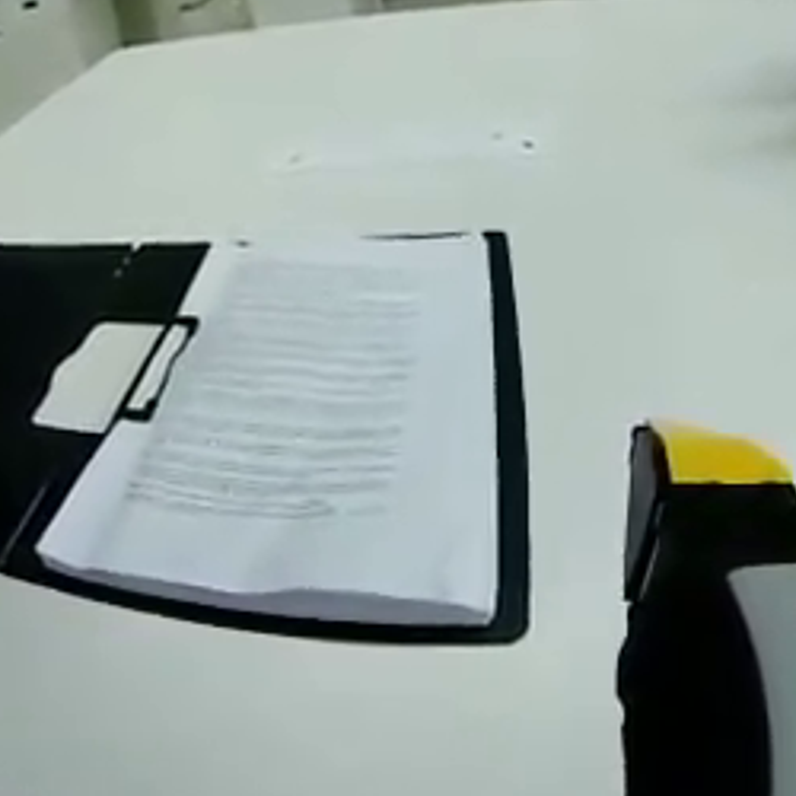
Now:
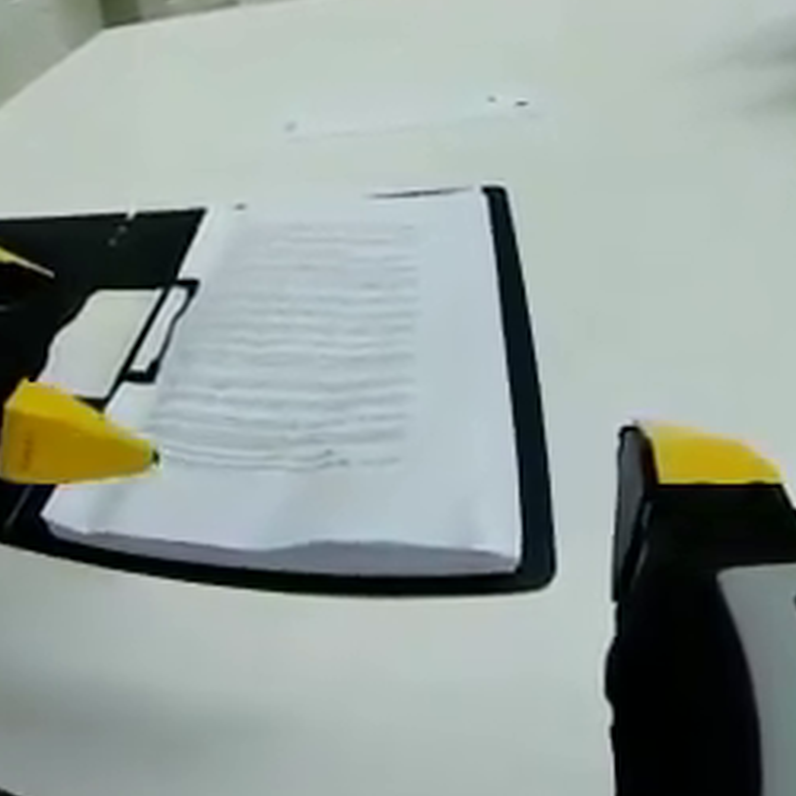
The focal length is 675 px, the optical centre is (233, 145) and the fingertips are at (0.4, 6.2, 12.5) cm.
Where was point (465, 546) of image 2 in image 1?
[443, 598]
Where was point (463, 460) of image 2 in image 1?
[446, 512]
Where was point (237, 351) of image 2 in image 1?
[232, 393]
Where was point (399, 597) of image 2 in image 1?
[383, 643]
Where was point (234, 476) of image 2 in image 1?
[223, 519]
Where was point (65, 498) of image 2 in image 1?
[60, 532]
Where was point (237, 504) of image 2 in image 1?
[226, 548]
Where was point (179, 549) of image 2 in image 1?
[171, 588]
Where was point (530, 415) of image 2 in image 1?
[514, 468]
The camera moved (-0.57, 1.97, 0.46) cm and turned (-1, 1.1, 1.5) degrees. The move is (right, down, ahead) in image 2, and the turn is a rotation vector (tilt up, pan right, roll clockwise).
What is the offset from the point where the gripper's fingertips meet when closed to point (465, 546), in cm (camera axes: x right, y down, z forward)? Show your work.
Match in image 1: (443, 598)
Lens distortion: too large to triangulate
Depth ≈ 21.9 cm
Right of the camera ≈ 9.1 cm
Down from the camera ≈ 15.7 cm
From the fingertips = (right, down, depth) − fingertips = (9.1, 15.7, 21.9) − (0.4, 6.2, 12.5) = (8.7, 9.5, 9.4) cm
Would closing now pinch that exact spot? no
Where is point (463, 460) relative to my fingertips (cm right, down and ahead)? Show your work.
Match in image 1: (446, 512)
Lens distortion: too large to triangulate
Depth ≈ 26.1 cm
Right of the camera ≈ 10.1 cm
Down from the camera ≈ 13.8 cm
From the fingertips = (right, down, depth) − fingertips = (10.1, 13.8, 26.1) − (0.4, 6.2, 12.5) = (9.7, 7.6, 13.6) cm
Would closing now pinch that exact spot? no
